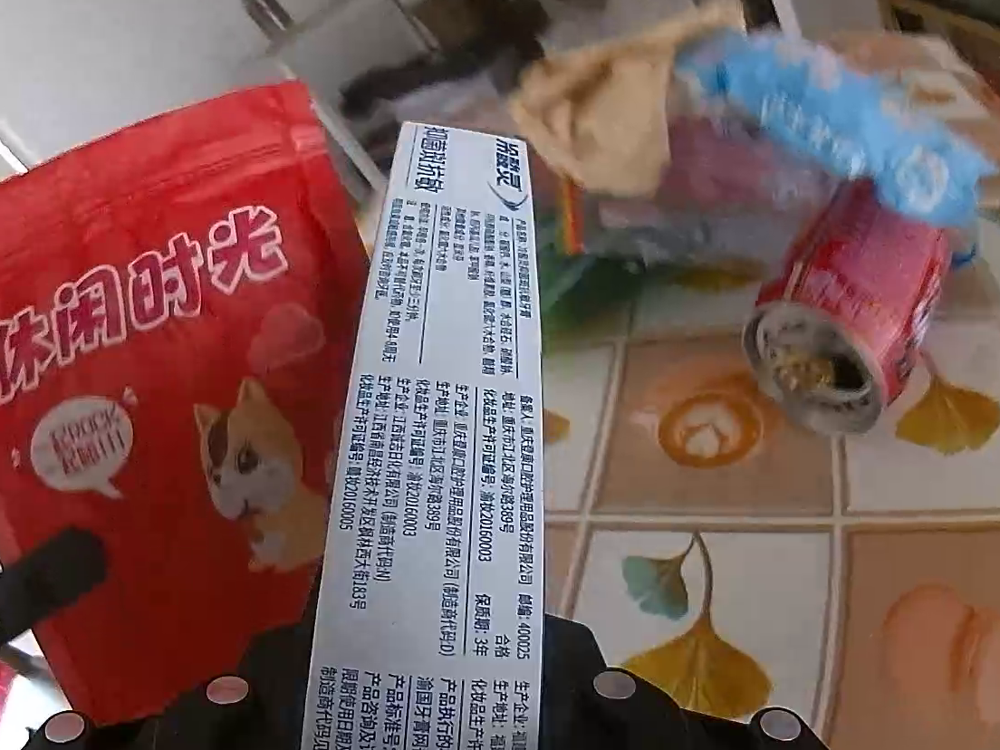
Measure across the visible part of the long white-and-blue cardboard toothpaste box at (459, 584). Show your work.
Physical size ≈ 3.4 cm
Opposite edges: (321, 574), (543, 590)
Size in pixels = √((543 − 321)² + (590 − 574)²) = 223 px
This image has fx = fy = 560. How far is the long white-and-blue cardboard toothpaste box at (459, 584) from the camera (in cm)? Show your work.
Depth = focal length × physical size / size in pixels = 560 × 3.4 / 223 = 8.5 cm
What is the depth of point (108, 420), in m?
0.14
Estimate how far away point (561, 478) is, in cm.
23.7
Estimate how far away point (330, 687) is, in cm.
7.3
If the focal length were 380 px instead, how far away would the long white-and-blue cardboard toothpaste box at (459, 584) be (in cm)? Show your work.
Depth = focal length × physical size / size in pixels = 380 × 3.4 / 223 = 5.8 cm
